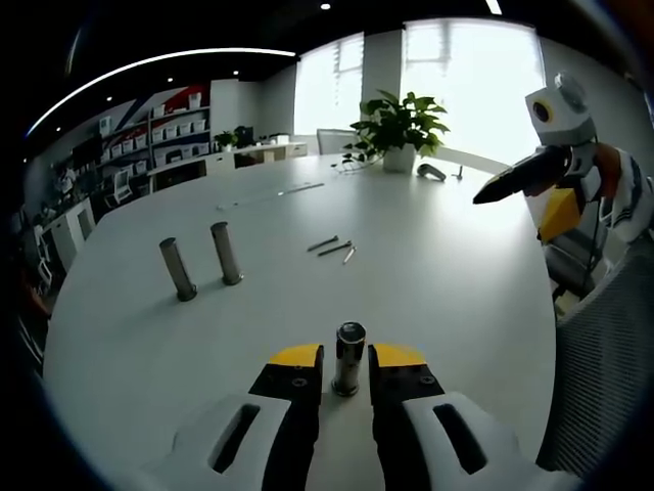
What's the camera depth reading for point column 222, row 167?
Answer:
Somewhere near 2.30 m.
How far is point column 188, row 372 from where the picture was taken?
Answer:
Somewhere near 0.11 m.
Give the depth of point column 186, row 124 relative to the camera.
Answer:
About 3.13 m.
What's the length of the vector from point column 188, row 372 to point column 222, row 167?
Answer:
Roughly 2.84 m.
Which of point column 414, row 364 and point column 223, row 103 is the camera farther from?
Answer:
It's point column 223, row 103.
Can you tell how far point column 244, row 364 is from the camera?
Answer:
Point column 244, row 364 sits about 0.13 m away.
